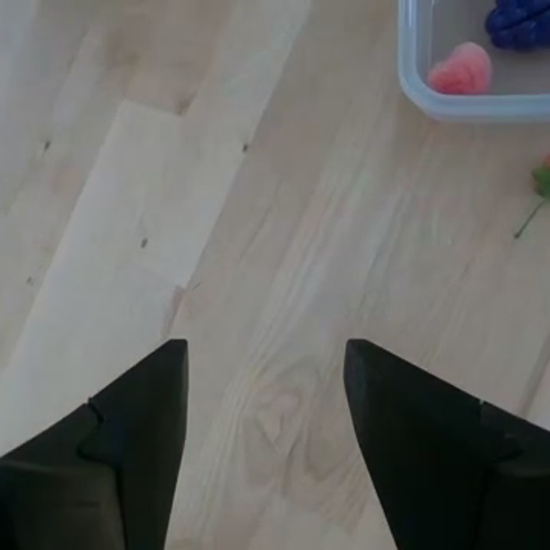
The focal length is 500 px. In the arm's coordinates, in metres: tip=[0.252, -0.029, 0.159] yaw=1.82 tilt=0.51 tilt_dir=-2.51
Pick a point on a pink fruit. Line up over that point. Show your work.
Pink fruit: at (460, 75)
Spot straight below the gripper: (309, 350)
Offset right in the image ≈ 0.081 m
Offset up in the image ≈ 0.136 m
Image right, in the arm's axes = (cos(yaw), sin(yaw)) = (cos(1.82), sin(1.82)) = (-0.247, 0.969)
Image up, in the arm's axes = (-sin(yaw), cos(yaw)) = (-0.969, -0.247)
Move = offset right × image right + offset up × image up = 0.081 × (-0.247, 0.969) + 0.136 × (-0.969, -0.247) = (-0.152, 0.045) m
Goal = tip + move = (0.252, -0.029) + (-0.152, 0.045) = (0.100, 0.016) m
Distance to move = √((-0.152)² + 0.045²) = 0.159 m
Lined up before moving (within 0.02 m)? 0.159 ≥ 0.02, so no
